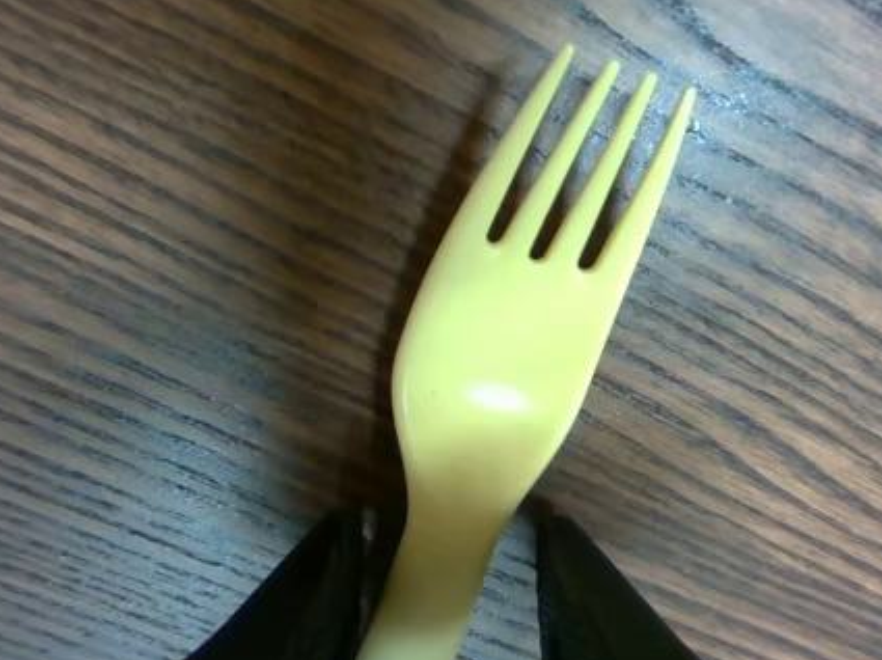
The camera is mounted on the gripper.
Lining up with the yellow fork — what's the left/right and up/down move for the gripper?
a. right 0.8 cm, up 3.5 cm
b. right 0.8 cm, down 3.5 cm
a. right 0.8 cm, up 3.5 cm
